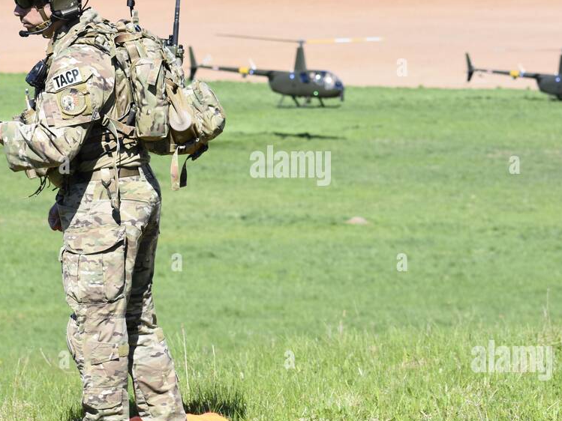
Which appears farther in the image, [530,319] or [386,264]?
[386,264]

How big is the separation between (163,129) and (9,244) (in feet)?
51.1

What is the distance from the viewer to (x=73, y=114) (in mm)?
5512

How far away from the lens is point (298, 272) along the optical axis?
19.0 meters

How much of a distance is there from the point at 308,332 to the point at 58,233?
31.2ft

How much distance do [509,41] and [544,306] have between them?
51.6 metres

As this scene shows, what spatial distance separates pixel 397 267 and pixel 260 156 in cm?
1352

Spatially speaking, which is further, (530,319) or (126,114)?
(530,319)

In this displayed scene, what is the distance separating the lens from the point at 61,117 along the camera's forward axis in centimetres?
551

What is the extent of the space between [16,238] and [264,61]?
129 ft

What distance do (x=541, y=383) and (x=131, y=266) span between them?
2.57 metres

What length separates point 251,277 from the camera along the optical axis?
61.0 ft

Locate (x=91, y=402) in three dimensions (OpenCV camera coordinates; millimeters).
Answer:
(-945, 958, 5825)

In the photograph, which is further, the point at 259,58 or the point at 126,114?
the point at 259,58

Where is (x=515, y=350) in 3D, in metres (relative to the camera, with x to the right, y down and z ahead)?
(1.52, 0.91, 7.57)

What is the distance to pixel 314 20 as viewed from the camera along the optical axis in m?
70.7

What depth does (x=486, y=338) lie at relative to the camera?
8621 mm

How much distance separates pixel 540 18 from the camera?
73396 mm

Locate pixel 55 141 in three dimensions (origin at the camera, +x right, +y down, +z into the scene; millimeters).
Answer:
(-1060, -326, 5479)

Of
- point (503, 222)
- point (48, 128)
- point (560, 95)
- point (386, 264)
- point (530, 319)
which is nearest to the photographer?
point (48, 128)

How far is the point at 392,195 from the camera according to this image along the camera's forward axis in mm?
26869

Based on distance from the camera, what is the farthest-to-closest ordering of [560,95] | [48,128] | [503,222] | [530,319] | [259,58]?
[259,58], [560,95], [503,222], [530,319], [48,128]

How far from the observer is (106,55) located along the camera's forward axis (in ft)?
18.8
